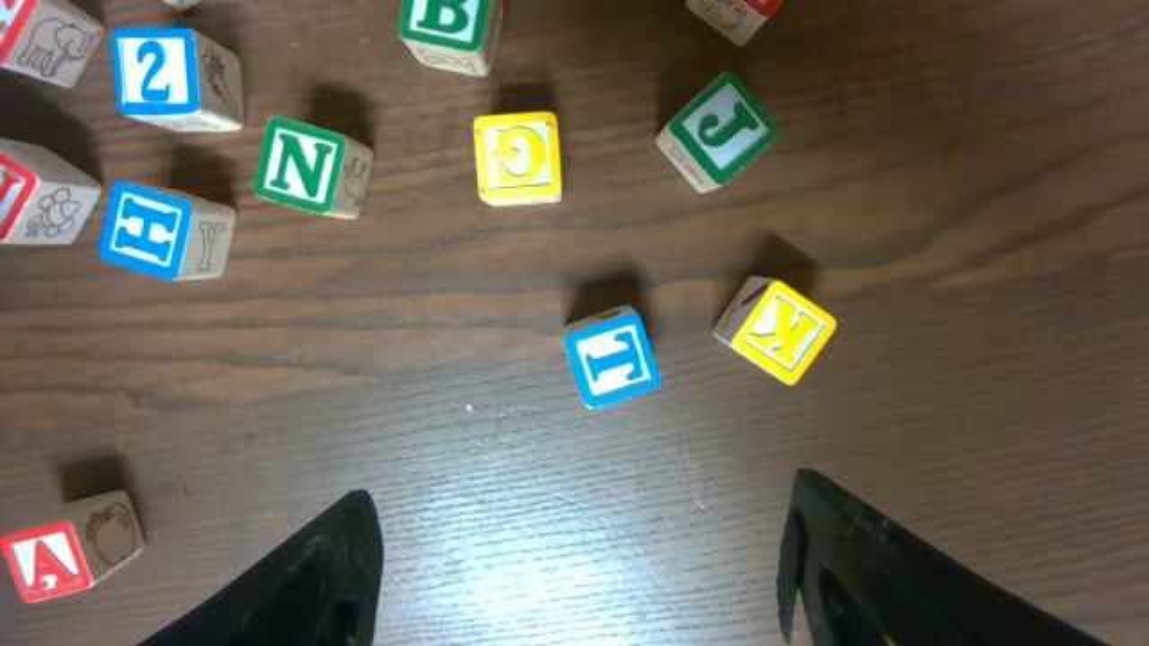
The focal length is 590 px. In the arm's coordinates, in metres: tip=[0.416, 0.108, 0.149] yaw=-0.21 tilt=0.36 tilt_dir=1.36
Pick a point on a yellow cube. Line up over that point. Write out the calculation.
Yellow cube: at (516, 137)
Where the gripper would land: (570, 378)
Offset right in the image ≈ -0.020 m
Offset up in the image ≈ 0.092 m
Image right, in the arm's axes = (cos(yaw), sin(yaw)) = (cos(-0.21), sin(-0.21)) = (0.978, -0.208)
Image up, in the arm's axes = (-sin(yaw), cos(yaw)) = (0.208, 0.978)
Move = offset right · image right + offset up · image up = -0.020 · (0.978, -0.208) + 0.092 · (0.208, 0.978) = (0.000, 0.094) m
Goal = tip + move = (0.416, 0.108) + (0.000, 0.094) = (0.416, 0.202) m
Length of the move = √(0.000² + 0.094²) = 0.094 m
Already lined up (within 0.02 m)? 0.094 ≥ 0.02, so no
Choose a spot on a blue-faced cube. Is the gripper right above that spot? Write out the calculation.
Blue-faced cube: at (607, 341)
Where the gripper would land: (570, 378)
Offset right in the image ≈ 0.014 m
Offset up in the image ≈ 0.018 m
Image right, in the arm's axes = (cos(yaw), sin(yaw)) = (cos(-0.21), sin(-0.21)) = (0.978, -0.208)
Image up, in the arm's axes = (-sin(yaw), cos(yaw)) = (0.208, 0.978)
Move = offset right · image right + offset up · image up = 0.014 · (0.978, -0.208) + 0.018 · (0.208, 0.978) = (0.017, 0.015) m
Goal = tip + move = (0.416, 0.108) + (0.017, 0.015) = (0.433, 0.123) m
Length of the move = √(0.017² + 0.015²) = 0.023 m
Lined up (within 0.02 m)? 0.023 ≥ 0.02, so no
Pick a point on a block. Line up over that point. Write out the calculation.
Block: at (720, 133)
Where the gripper would land: (570, 378)
Offset right in the image ≈ 0.054 m
Offset up in the image ≈ 0.094 m
Image right, in the arm's axes = (cos(yaw), sin(yaw)) = (cos(-0.21), sin(-0.21)) = (0.978, -0.208)
Image up, in the arm's axes = (-sin(yaw), cos(yaw)) = (0.208, 0.978)
Move = offset right · image right + offset up · image up = 0.054 · (0.978, -0.208) + 0.094 · (0.208, 0.978) = (0.072, 0.081) m
Goal = tip + move = (0.416, 0.108) + (0.072, 0.081) = (0.488, 0.189) m
Length of the move = √(0.072² + 0.081²) = 0.108 m
Already lined up (within 0.02 m)? 0.108 ≥ 0.02, so no
